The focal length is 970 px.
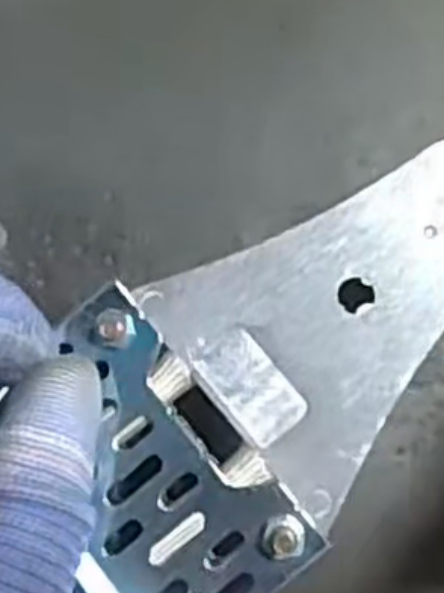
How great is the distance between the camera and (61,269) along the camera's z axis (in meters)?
0.249

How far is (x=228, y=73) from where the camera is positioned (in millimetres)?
252

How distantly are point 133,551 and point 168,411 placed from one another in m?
0.031

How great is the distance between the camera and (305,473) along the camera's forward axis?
0.218 metres

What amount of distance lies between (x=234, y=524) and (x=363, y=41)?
12.6 cm

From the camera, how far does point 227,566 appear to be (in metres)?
0.217

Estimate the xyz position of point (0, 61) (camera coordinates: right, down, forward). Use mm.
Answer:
(-59, -63, 254)

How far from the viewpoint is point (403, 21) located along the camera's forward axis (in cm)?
25.1

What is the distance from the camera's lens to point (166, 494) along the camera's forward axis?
21.8cm

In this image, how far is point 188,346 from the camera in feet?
0.727

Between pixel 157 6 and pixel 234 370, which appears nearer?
pixel 234 370

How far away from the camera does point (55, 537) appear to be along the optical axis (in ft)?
0.623

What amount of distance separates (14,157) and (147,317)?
63 mm

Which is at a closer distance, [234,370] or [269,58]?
[234,370]

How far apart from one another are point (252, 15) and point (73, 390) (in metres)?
0.114

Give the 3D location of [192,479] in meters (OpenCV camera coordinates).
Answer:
(-0.007, 0.041, 0.219)

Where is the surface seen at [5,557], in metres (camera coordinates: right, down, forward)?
(-0.040, 0.049, 0.184)

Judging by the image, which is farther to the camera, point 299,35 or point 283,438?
point 299,35

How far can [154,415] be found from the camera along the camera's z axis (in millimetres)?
220

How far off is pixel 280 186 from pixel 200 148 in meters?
0.023

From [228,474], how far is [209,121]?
0.092m
